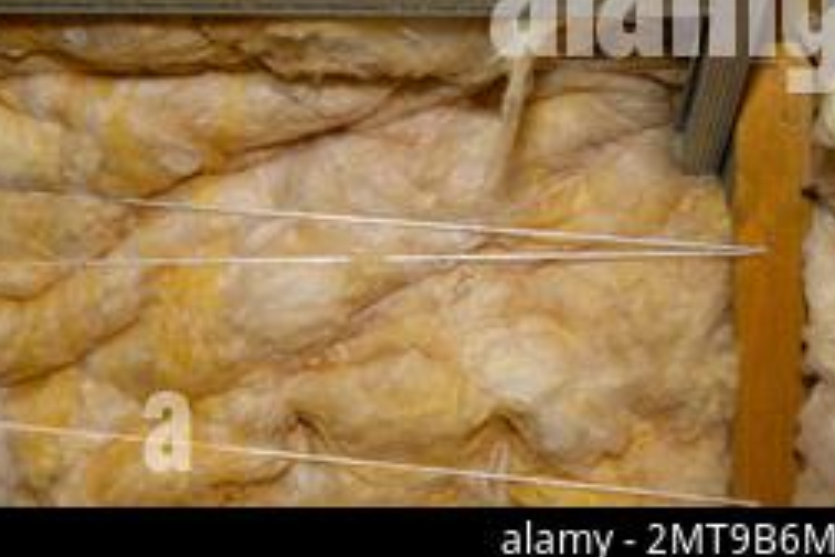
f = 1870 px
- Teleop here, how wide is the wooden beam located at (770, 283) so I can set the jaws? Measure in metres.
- approx. 0.048 metres
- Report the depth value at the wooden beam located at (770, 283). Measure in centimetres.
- approx. 136.0 centimetres
